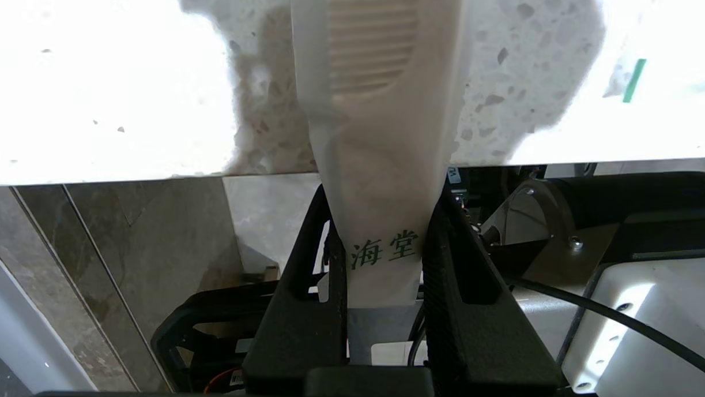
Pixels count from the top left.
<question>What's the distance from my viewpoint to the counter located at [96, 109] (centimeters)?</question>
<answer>9.2 centimeters.</answer>
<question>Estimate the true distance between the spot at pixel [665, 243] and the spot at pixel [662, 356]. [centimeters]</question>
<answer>7.9 centimeters.</answer>
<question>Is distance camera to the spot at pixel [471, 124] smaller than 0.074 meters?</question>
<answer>No.</answer>
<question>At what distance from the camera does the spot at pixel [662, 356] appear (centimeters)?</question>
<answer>23.8 centimeters.</answer>
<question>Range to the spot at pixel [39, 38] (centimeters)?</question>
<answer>8.3 centimeters.</answer>
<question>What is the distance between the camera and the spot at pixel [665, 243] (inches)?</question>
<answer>10.5 inches.</answer>
